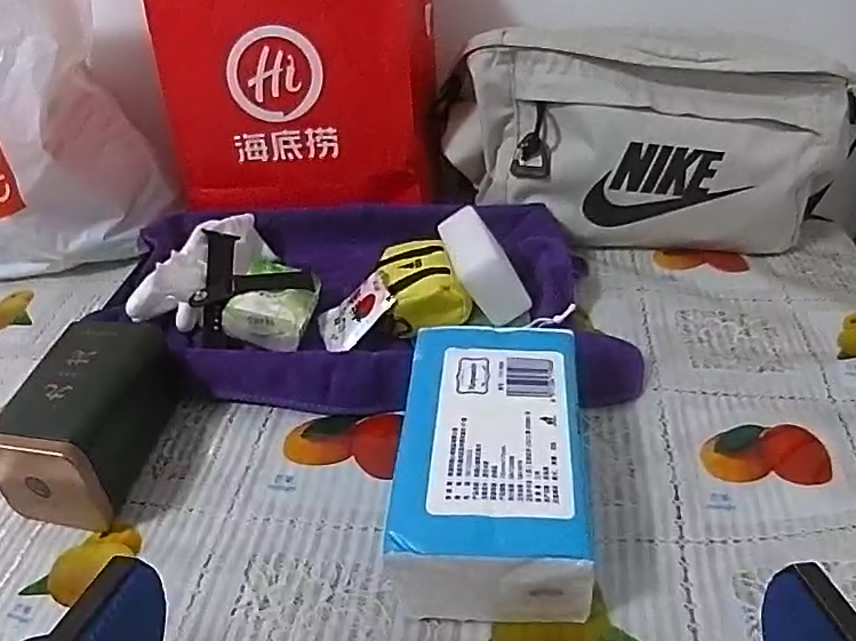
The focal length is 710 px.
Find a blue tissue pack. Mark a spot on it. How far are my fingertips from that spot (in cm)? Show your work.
Where the fingertips would meet: at (471, 555), depth ≈ 12.9 cm
Blue tissue pack: at (490, 465), depth ≈ 31.9 cm
Ahead = object depth - fingertip depth = 31.9 - 12.9 = 19.0 cm
Right of the fingertips ≈ 1.0 cm
Down from the fingertips ≈ 1.1 cm
Distance = √(ahead² + right² + down²) = √(19.0² + 1.0² + 1.1²) = 19.1 cm
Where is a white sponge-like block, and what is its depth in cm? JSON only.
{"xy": [485, 258], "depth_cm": 43.9}
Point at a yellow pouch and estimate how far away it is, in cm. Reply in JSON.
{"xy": [422, 283], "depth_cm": 47.9}
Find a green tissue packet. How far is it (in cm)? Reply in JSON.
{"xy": [271, 309], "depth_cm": 47.2}
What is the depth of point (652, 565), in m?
0.339
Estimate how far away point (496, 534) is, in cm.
28.9
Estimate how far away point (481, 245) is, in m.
0.451
